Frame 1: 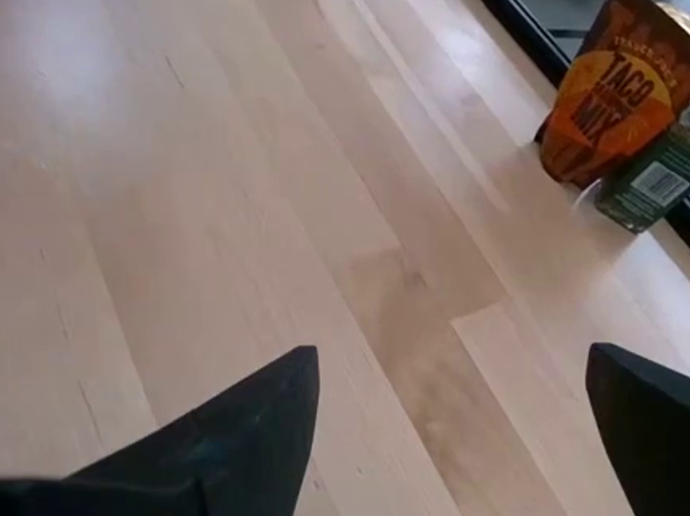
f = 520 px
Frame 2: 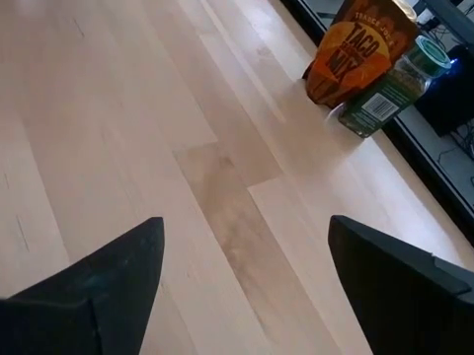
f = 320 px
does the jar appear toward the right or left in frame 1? right
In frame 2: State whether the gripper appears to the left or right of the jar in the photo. left
